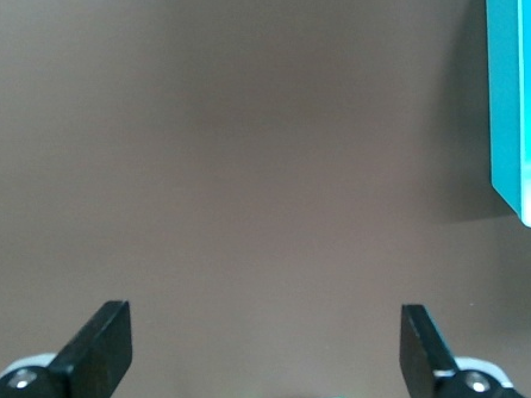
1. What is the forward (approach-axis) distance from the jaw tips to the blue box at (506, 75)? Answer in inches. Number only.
14.2
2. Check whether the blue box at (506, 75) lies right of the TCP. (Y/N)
Y
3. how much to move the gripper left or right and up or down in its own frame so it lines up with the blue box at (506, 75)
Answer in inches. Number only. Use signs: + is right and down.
[9.6, -3.9]
